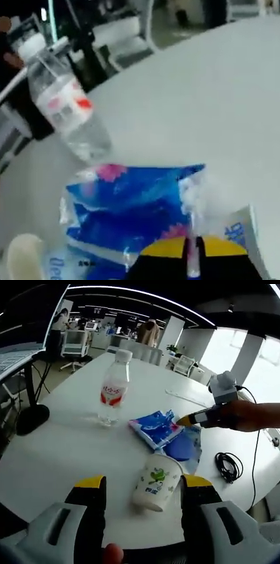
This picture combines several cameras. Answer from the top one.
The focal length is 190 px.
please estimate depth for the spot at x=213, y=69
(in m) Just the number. 0.307
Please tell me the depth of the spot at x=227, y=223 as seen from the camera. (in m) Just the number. 0.122
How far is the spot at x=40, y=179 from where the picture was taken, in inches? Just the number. 11.2
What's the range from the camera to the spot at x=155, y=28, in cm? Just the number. 360.4
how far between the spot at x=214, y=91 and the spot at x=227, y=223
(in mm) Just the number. 198
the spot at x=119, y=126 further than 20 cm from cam Yes
